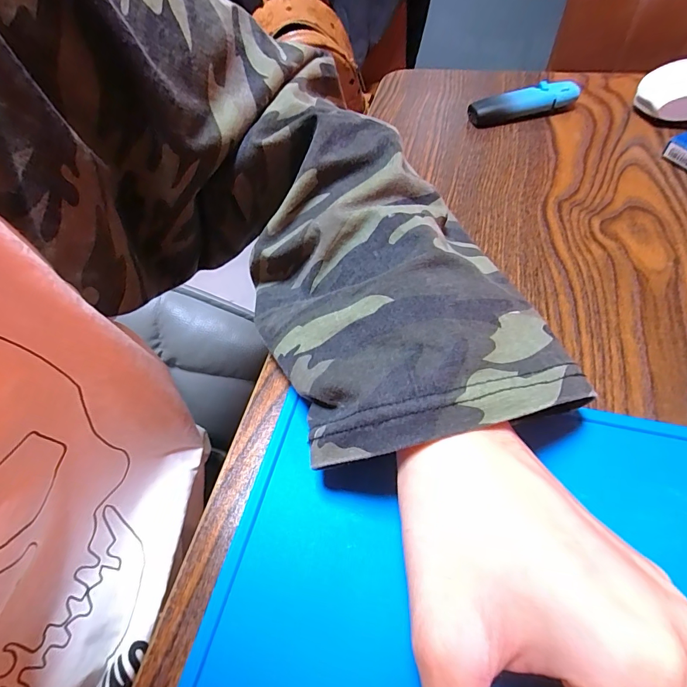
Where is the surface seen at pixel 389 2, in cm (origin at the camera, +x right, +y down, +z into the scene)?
(10.1, -75.2, 90.3)

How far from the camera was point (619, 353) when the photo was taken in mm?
201

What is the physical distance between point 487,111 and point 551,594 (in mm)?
331

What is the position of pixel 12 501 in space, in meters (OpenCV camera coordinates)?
(-0.181, 0.086, 0.224)

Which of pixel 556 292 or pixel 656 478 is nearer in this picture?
pixel 656 478

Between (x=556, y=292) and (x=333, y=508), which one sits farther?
(x=556, y=292)

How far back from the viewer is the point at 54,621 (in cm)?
26.7

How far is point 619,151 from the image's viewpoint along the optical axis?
0.291m

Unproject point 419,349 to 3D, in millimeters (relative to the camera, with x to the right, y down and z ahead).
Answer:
(28, 2, 150)

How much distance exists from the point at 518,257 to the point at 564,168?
9.7cm

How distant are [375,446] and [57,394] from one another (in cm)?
18.8

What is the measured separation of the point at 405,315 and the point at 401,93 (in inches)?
11.68

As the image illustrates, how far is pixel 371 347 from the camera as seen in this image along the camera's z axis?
6.18 inches

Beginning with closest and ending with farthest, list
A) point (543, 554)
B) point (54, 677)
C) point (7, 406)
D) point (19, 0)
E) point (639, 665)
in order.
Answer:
point (639, 665) → point (543, 554) → point (19, 0) → point (7, 406) → point (54, 677)

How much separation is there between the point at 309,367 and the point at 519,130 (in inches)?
10.98

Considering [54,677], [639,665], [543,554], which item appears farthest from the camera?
[54,677]

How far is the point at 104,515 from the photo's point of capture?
0.943 feet

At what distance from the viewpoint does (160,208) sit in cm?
23.5

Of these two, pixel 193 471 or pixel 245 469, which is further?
pixel 193 471

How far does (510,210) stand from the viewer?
266 mm

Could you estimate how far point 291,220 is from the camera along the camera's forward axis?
216mm

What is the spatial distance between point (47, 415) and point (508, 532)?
23.8cm

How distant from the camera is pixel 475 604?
0.111 metres
